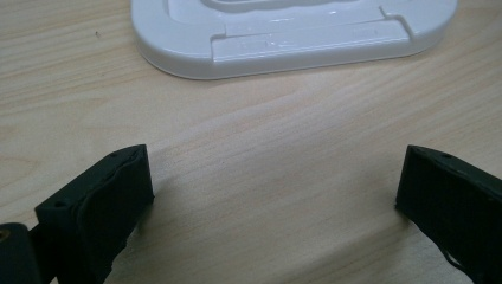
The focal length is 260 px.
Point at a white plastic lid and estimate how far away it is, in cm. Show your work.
Position in the image: (207, 38)
Edge pixels: (139, 39), (439, 39)
Size in the image = 439 - 139 = 300 px
Physical size ~ 14.5 cm
Distance from the camera = focal length * physical size / size in the image = 260 * 14.5 / 300 = 12.6 cm
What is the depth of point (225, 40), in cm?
11.8
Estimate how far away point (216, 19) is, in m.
0.130
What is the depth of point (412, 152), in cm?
7.8
